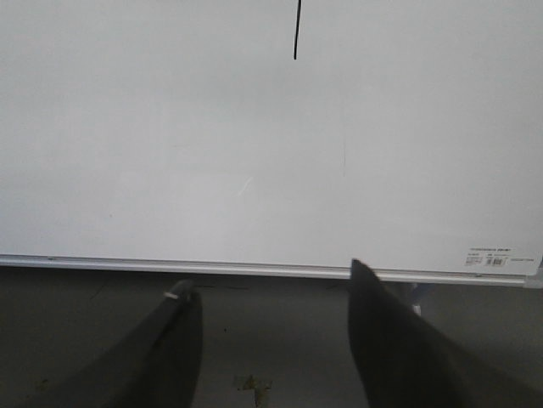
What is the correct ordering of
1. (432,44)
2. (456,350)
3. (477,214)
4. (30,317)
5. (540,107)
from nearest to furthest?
(456,350)
(432,44)
(540,107)
(477,214)
(30,317)

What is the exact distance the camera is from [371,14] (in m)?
0.367

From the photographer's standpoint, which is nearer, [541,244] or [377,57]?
[377,57]

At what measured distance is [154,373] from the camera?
7.6cm

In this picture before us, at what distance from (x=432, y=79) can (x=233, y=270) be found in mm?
308

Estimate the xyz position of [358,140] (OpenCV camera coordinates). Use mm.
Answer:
(92, -55, 428)

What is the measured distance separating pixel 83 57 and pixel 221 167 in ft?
0.546

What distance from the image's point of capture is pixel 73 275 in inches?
47.90

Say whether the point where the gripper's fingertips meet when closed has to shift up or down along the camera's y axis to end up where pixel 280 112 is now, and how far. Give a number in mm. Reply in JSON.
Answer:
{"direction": "up", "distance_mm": 113}

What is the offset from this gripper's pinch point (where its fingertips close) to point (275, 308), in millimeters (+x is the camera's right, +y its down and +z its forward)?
(15, 285, 1042)

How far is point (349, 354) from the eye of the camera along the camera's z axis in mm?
1098

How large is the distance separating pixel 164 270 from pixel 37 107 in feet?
0.760

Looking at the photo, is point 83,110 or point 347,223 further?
point 347,223

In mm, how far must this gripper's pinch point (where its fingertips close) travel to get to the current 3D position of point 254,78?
318

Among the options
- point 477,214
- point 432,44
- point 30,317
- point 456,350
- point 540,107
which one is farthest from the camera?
point 30,317

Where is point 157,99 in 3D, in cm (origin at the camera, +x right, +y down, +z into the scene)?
(-11.0, -9.3, 41.4)

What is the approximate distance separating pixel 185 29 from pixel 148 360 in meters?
0.358

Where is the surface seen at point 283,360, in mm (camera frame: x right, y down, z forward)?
(39, 432, 1091)

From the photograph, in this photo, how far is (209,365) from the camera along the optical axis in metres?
1.090

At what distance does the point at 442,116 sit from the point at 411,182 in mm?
76

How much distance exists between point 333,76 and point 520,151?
208 mm

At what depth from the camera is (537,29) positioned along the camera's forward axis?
1.207 ft

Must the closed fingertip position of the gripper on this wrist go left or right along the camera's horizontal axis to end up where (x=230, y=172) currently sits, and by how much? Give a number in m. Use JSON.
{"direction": "left", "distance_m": 0.045}

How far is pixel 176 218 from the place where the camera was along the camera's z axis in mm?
485

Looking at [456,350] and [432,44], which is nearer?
[456,350]

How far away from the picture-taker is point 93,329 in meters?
1.143

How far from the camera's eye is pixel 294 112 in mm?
415
